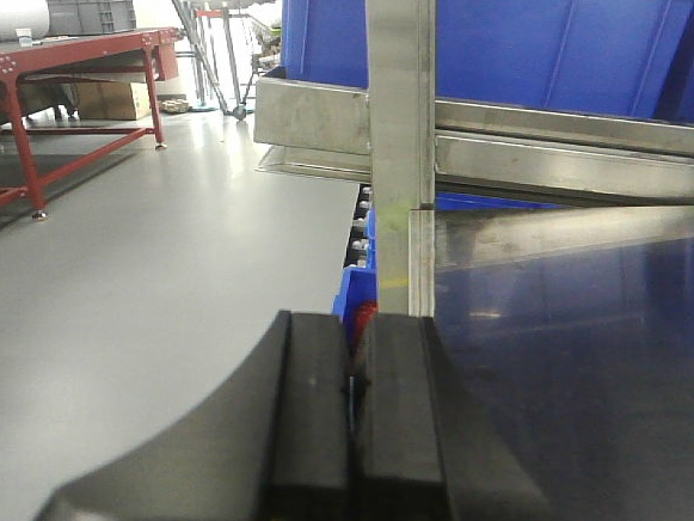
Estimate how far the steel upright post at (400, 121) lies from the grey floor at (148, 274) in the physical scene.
~1.698 m
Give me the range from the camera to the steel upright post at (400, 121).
Approximately 0.566 m.
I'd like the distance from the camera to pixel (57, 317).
That's 1.842 m.
